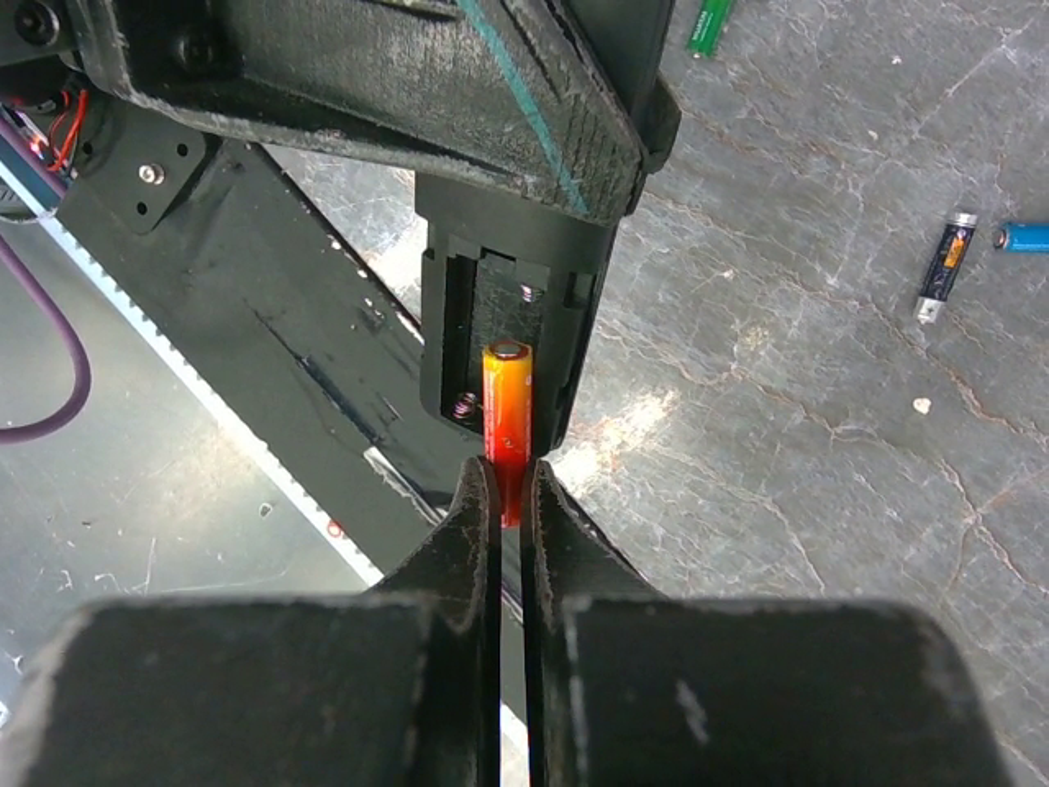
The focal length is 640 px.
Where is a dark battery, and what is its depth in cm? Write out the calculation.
Pixel: (959, 230)
Opposite edges: (924, 321), (966, 211)
Size in the image = sqrt((966 - 924)^2 + (321 - 211)^2) = 118 px
True size ≈ 4.3 cm
Distance = focal length * true size / size in the image = 640 * 4.3 / 118 = 23.3 cm
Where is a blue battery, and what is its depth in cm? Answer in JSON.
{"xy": [1025, 238], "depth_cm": 23.4}
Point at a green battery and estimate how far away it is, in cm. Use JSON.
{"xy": [705, 48], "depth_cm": 24.3}
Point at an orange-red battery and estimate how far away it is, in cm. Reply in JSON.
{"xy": [508, 359], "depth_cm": 12.6}
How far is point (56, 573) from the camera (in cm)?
42.8
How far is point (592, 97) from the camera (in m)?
0.088
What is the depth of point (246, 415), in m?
0.352
